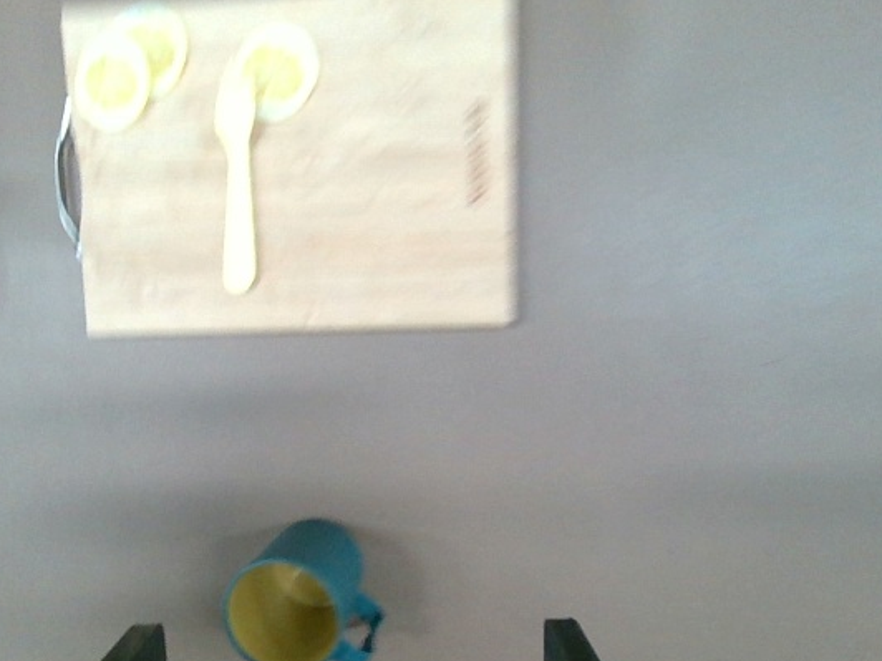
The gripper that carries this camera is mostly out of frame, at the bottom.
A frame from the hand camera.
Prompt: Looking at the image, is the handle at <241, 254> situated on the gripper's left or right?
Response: Left, I think.

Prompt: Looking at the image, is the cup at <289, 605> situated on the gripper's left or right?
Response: Left, I think.

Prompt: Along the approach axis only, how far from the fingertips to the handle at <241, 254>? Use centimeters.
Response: About 31.9 centimeters.

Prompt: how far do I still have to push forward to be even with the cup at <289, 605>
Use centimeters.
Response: About 30.5 centimeters.

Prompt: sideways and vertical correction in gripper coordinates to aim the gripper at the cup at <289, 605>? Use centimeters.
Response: Shift 7.1 centimeters left and 13.3 centimeters down.

